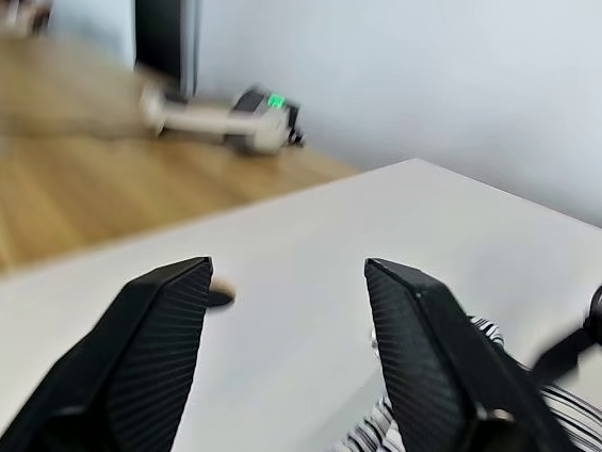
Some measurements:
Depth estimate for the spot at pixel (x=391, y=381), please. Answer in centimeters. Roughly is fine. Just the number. 8
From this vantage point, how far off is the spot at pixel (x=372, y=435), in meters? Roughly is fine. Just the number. 0.22
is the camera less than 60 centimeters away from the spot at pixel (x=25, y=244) Yes
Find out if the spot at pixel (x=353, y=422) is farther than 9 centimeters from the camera Yes
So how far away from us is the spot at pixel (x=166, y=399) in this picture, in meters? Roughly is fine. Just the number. 0.07
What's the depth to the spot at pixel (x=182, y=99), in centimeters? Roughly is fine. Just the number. 67
